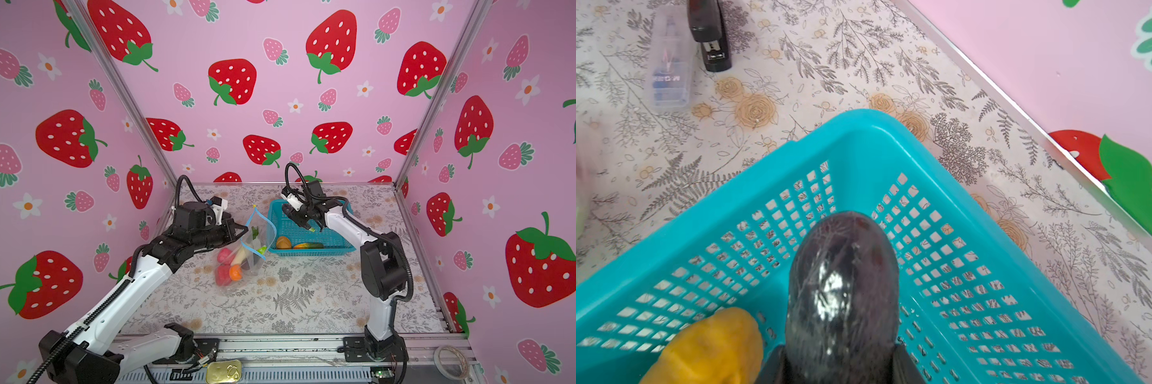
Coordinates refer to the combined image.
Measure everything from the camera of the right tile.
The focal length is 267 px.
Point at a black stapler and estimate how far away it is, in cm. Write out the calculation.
Pixel: (711, 31)
Edge pixels: (689, 28), (724, 21)
Apparent size = sqrt((724 - 689)^2 + (28 - 21)^2) = 36 px
Physical size: about 3.5 cm
Depth = focal length * physical size / apparent size = 267 * 3.5 / 36 = 26.0 cm
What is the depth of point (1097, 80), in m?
0.268
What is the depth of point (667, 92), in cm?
27.5
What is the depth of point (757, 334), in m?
0.197
